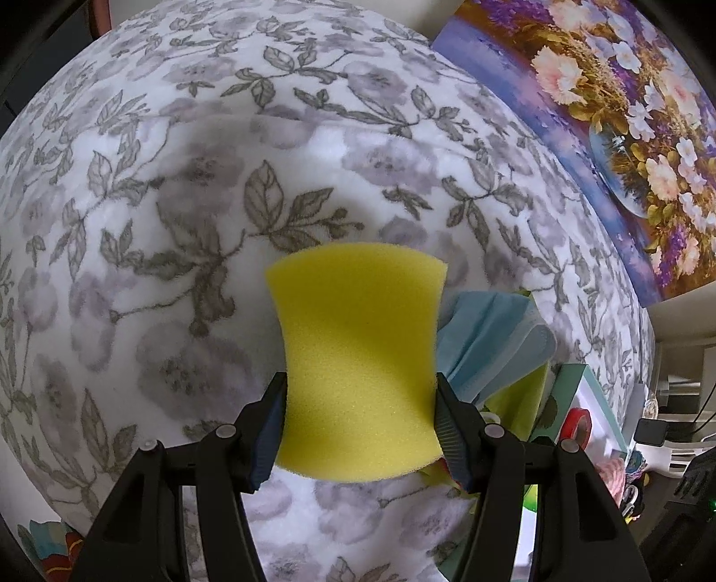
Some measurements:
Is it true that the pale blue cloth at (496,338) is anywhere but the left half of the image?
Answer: Yes
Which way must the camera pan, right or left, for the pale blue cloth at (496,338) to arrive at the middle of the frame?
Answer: Right
